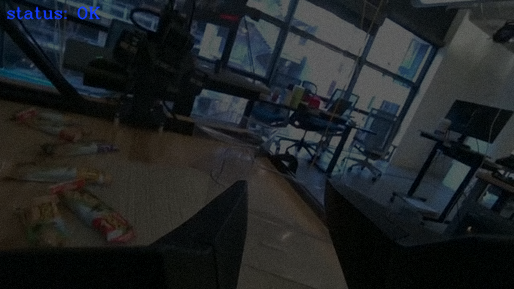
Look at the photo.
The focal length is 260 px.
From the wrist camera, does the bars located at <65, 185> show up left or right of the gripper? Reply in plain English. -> For alignment with the bars located at <65, 185>, the direction of travel is left.
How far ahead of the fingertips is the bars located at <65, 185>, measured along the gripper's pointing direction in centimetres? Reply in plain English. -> The approach-axis offset between the TCP and the bars located at <65, 185> is 21.6 cm.
